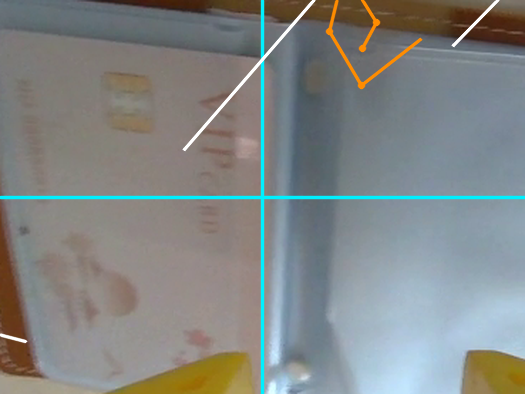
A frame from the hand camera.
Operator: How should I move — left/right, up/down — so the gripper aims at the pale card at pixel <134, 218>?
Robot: 1.8 in left, 0.6 in up.
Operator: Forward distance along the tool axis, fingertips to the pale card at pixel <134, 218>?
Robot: 1.1 in.
